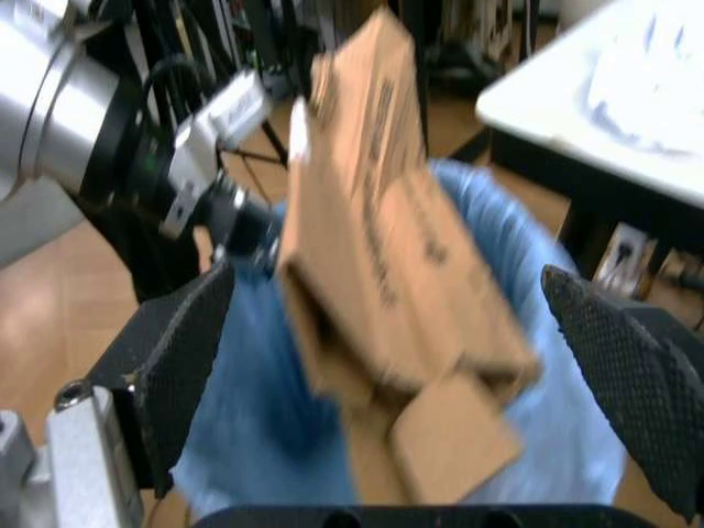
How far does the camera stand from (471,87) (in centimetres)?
191.7

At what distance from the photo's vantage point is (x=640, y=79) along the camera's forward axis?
0.917 ft

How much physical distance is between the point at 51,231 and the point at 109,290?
67.8 centimetres

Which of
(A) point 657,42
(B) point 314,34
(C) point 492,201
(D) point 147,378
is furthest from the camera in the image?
(B) point 314,34

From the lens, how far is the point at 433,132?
1962mm

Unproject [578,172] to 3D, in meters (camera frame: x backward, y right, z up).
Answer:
(-0.292, 0.189, 0.056)

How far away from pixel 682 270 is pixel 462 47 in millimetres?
1234

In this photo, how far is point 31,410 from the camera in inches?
48.42

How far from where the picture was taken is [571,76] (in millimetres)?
341

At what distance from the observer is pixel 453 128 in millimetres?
1950

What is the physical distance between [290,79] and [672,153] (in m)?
2.149

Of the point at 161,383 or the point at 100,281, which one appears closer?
the point at 161,383

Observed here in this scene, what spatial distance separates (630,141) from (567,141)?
1.64 inches

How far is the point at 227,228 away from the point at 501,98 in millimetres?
272

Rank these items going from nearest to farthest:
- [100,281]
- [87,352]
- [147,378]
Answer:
[147,378], [87,352], [100,281]

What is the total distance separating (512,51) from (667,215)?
2504mm

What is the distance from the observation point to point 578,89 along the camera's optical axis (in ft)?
1.062

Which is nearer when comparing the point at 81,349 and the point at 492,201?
the point at 492,201

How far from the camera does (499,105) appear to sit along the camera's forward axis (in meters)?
0.340

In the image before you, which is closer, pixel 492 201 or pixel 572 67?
pixel 492 201

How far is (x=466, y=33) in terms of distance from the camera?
6.668 ft

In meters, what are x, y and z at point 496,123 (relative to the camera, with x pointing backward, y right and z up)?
(-0.339, 0.141, 0.099)

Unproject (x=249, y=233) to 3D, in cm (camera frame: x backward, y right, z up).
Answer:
(-26.8, -7.5, 1.6)
